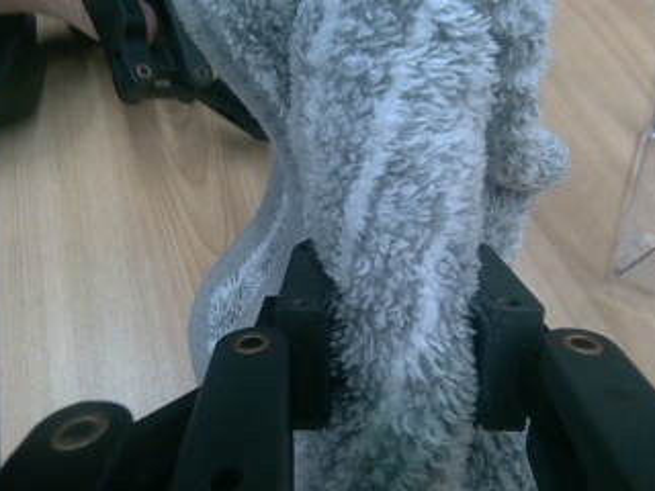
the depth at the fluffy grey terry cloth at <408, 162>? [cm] About 7.2 centimetres.
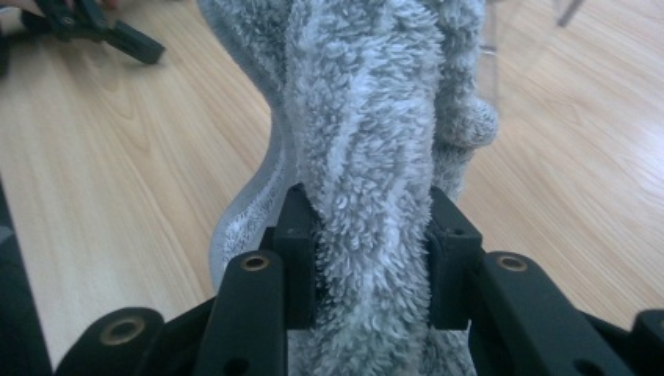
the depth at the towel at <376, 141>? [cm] About 7.3 centimetres.
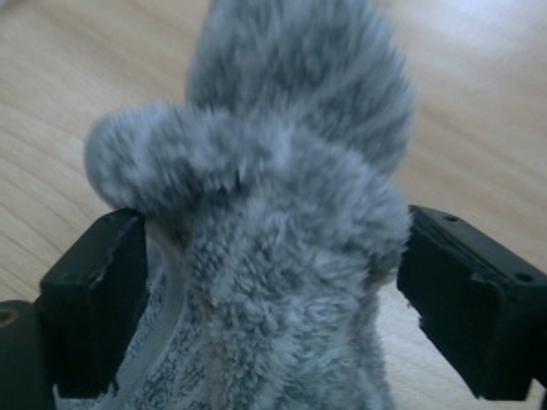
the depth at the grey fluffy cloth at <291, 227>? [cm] About 8.0 centimetres.
